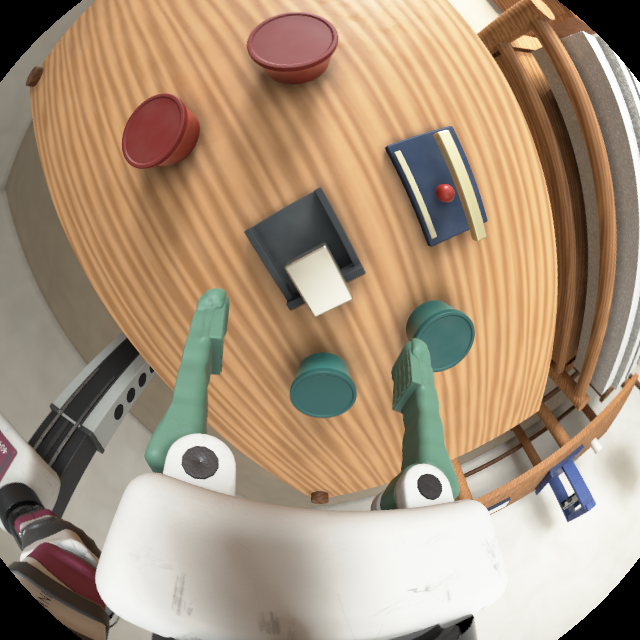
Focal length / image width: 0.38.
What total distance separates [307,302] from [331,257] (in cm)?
6.2

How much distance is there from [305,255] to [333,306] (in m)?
0.071

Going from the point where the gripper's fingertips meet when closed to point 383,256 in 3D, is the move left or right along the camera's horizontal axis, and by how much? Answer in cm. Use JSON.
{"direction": "right", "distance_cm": 9.0}

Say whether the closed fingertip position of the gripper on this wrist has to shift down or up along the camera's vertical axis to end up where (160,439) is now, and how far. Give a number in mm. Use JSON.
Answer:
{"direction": "down", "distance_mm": 23}

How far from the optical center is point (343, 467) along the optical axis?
575 millimetres

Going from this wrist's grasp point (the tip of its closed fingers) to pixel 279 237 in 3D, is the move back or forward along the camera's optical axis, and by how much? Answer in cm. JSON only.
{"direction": "forward", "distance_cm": 16.2}

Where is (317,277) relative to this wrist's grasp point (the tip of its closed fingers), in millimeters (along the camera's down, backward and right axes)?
(-58, -141, -1)

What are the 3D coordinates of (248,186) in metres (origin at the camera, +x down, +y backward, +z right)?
(-0.175, -0.272, -0.094)

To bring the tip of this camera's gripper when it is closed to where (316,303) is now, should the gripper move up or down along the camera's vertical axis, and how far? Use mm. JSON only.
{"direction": "up", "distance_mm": 29}

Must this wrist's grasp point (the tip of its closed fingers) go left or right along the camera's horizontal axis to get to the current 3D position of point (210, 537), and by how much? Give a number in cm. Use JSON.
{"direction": "left", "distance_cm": 1.6}

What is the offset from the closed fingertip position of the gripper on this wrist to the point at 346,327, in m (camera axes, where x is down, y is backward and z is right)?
(0.003, -0.233, 0.042)

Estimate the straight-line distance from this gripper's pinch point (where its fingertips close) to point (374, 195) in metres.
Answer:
0.234

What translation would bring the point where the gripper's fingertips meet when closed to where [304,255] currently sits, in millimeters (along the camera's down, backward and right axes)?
(-82, -131, -16)

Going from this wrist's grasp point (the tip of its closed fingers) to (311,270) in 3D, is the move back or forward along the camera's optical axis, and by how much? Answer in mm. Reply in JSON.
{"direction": "forward", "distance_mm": 137}

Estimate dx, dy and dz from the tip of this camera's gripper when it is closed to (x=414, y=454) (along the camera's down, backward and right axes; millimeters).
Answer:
(41, 61, 36)

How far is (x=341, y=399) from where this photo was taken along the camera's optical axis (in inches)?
14.24

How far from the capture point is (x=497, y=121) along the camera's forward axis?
20.4cm

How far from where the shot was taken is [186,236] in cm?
29.9

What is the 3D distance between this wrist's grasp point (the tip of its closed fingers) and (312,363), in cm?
23.6

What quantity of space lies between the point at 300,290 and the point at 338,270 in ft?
0.167
